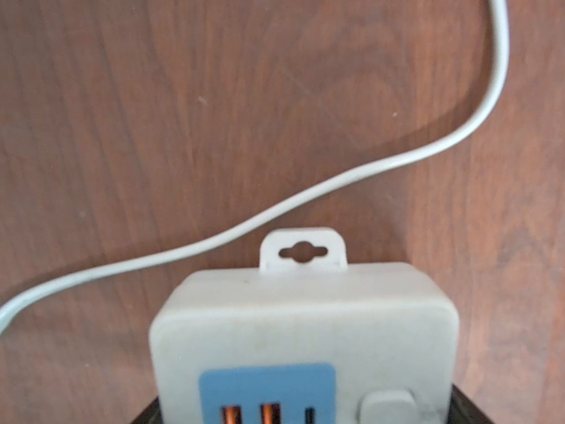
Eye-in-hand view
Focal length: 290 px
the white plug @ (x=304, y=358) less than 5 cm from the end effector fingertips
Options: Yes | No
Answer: Yes
